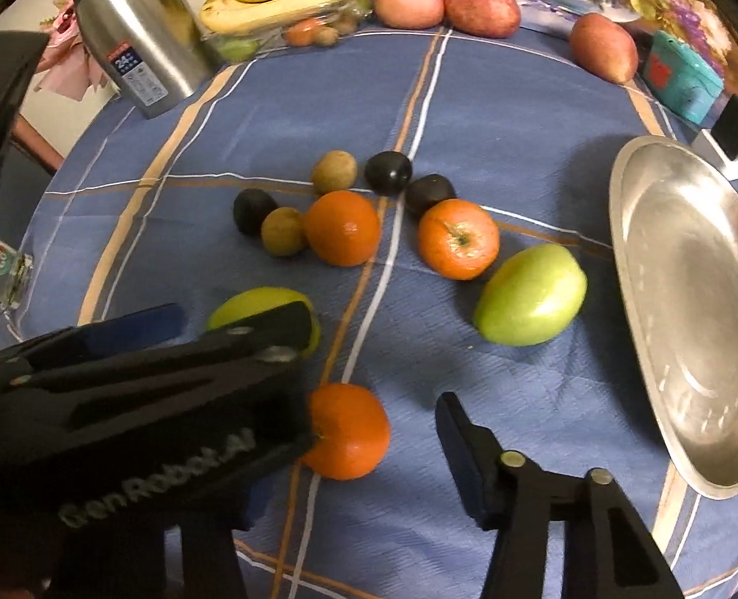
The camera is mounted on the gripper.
The z-distance from the camera to the orange at (x=349, y=430) is 97 mm.
The distance between the lens and the spot at (x=108, y=209) is 192 mm.
The distance from the camera to the spot at (x=379, y=421) is 102 mm.
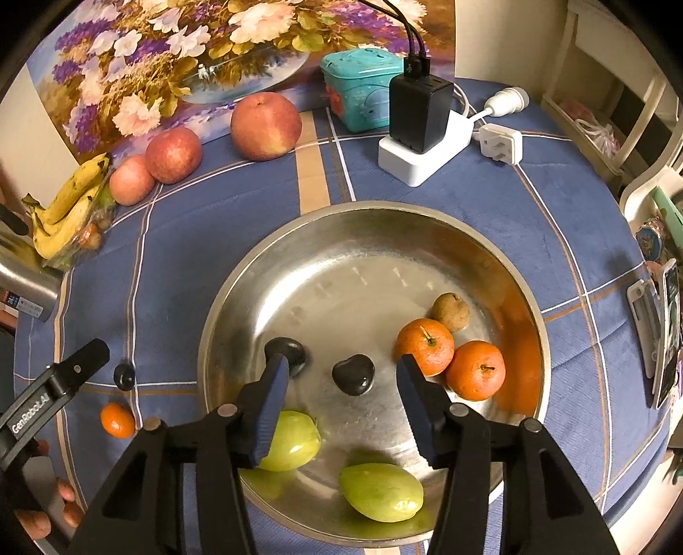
The z-distance from the camera to the teal tin at (x=363, y=97) is 207 mm.
The distance between the lens and the steel bowl at (x=222, y=324) is 164 mm.
The distance from the camera to the small brown fruit at (x=451, y=311) is 156 mm.
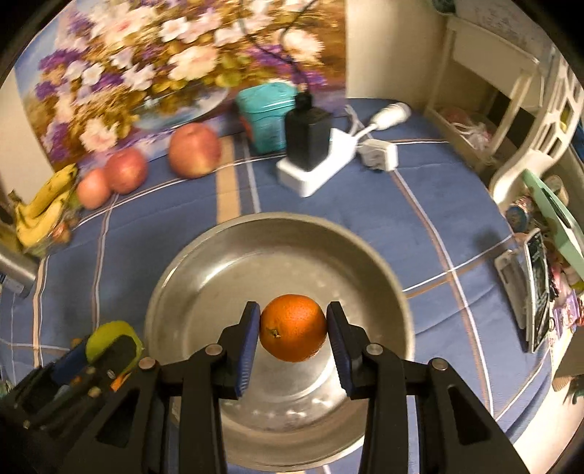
The z-distance from the camera to the white power strip at (x=314, y=175) is 242 mm.
The distance between the lens and the steel pan at (x=226, y=263) is 217 mm.
The distance from the camera to the spot at (x=382, y=267) is 183 mm.
